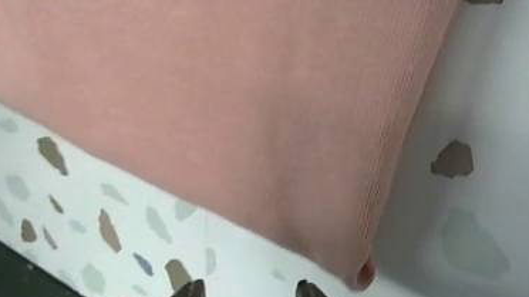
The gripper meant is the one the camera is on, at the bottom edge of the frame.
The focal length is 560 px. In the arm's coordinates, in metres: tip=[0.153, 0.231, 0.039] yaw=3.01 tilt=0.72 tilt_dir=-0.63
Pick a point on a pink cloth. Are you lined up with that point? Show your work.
Pink cloth: at (229, 34)
Where the gripper would land if lowered straight down: (309, 243)
Offset right in the image: about -0.005 m
Offset up in the image: about 0.066 m
Image right, in the arm's axes = (cos(yaw), sin(yaw)) = (cos(3.01), sin(3.01)) = (-0.991, 0.131)
Image up, in the arm's axes = (-sin(yaw), cos(yaw)) = (-0.131, -0.991)
Move = offset right * image right + offset up * image up = -0.005 * (-0.991, 0.131) + 0.066 * (-0.131, -0.991) = (-0.004, -0.066) m
New position = tip + move = (0.153, 0.231) + (-0.004, -0.066) = (0.149, 0.165) m
Distance to move = sqrt((-0.004)^2 + (-0.066)^2) = 0.066 m
Lined up (within 0.02 m)? 0.066 >= 0.02, so no
